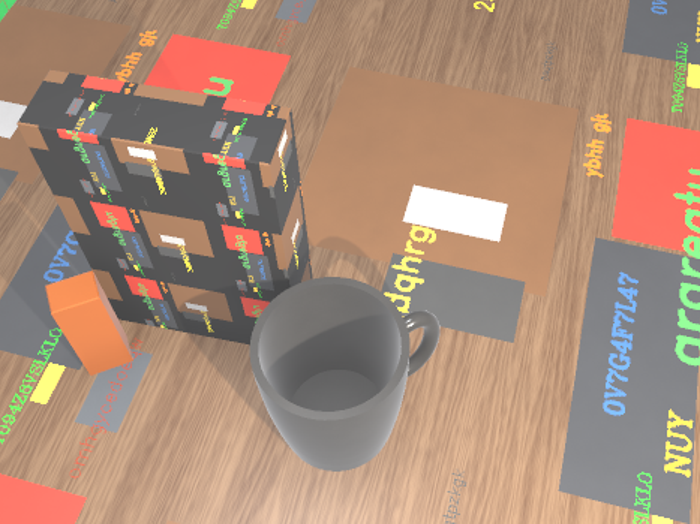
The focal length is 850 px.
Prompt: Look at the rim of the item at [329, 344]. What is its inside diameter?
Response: 7.7 cm

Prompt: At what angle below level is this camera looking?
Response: 57 deg

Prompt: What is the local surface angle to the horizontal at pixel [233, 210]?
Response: 90 deg

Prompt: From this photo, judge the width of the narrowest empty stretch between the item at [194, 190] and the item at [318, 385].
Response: 0.8 cm

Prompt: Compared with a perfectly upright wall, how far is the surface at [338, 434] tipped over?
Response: 2 deg

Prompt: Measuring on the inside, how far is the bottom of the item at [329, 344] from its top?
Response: 9.4 cm

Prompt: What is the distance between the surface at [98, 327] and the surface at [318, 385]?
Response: 14.2 cm

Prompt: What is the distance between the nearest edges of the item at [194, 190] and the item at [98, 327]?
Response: 1.0 cm

